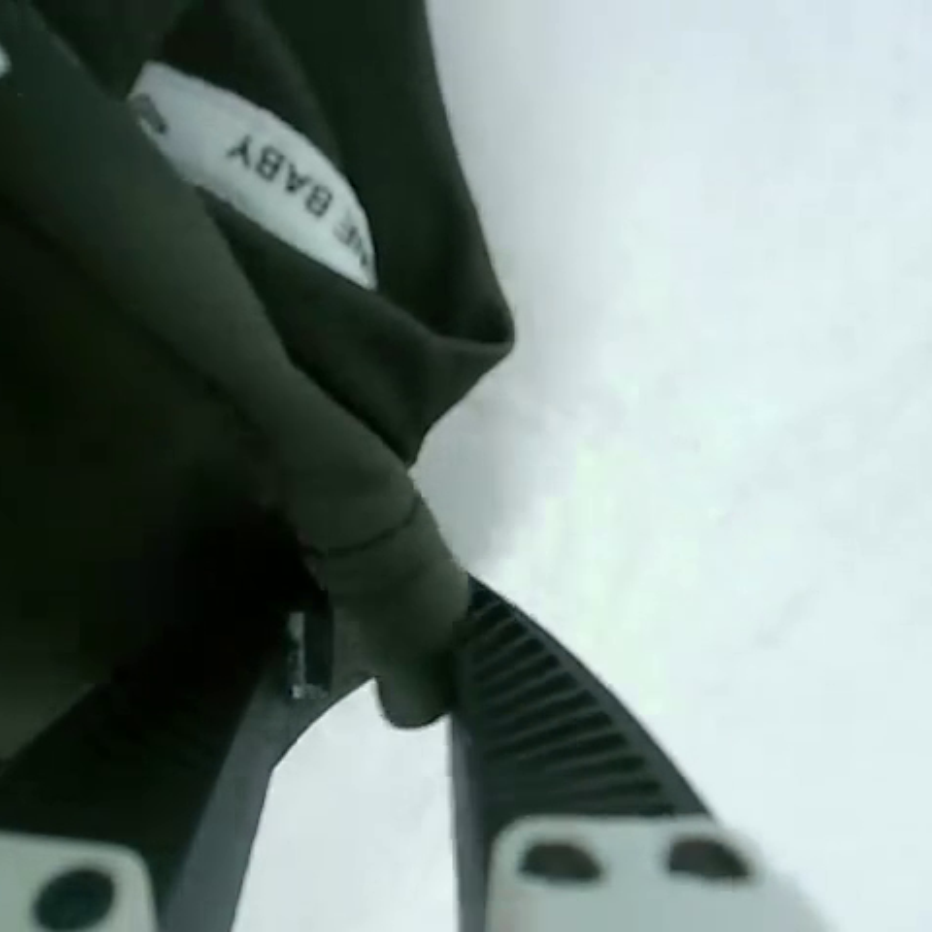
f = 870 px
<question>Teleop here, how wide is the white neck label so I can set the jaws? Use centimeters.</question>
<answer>1.0</answer>
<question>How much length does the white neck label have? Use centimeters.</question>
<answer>2.8</answer>
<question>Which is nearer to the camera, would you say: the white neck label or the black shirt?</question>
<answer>white neck label</answer>
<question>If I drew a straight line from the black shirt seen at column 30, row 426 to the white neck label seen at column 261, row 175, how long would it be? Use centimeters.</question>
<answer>4.6</answer>
